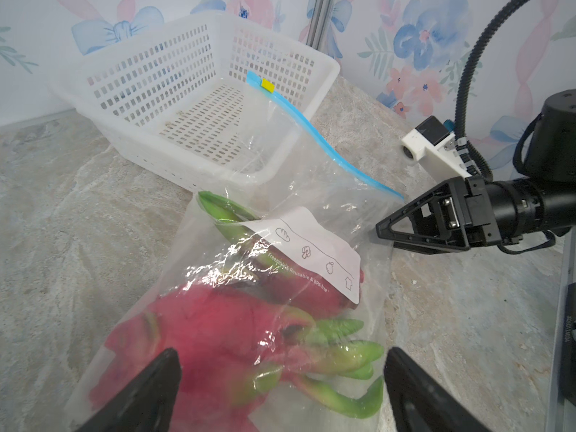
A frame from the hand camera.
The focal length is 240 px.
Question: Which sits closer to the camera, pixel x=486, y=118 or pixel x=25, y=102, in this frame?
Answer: That's pixel x=25, y=102.

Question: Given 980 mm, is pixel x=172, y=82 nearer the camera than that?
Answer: yep

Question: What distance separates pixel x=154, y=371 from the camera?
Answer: Maybe 78 mm.

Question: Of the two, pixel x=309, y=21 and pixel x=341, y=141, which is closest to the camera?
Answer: It's pixel x=341, y=141.

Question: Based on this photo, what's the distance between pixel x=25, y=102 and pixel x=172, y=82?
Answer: Approximately 204 mm.

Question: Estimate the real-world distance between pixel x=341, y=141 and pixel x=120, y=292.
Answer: ~422 mm

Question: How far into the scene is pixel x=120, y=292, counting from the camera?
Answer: Maybe 247 mm.

